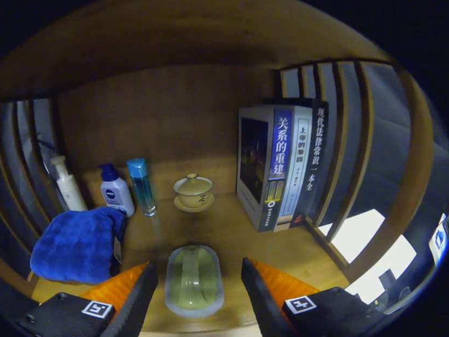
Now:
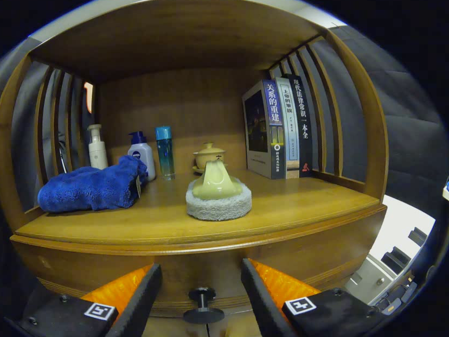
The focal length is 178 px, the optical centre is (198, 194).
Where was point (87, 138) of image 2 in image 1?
[53, 173]
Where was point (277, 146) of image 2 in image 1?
[271, 203]
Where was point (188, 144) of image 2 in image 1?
[170, 170]
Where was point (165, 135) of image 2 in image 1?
[141, 173]
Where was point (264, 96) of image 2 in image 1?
[271, 135]
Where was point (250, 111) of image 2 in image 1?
[247, 138]
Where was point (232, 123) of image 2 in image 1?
[224, 142]
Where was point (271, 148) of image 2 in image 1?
[265, 204]
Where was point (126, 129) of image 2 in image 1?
[96, 151]
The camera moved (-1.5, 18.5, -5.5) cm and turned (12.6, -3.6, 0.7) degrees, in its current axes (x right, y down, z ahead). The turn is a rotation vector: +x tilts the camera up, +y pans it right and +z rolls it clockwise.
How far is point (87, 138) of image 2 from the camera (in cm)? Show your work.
Same point in image 1: (53, 173)
Lens distortion: too large to triangulate
Depth by eye ≈ 38.6 cm
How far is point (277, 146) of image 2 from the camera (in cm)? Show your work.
Same point in image 1: (271, 203)
Lens distortion: too large to triangulate
Depth by eye ≈ 32.2 cm
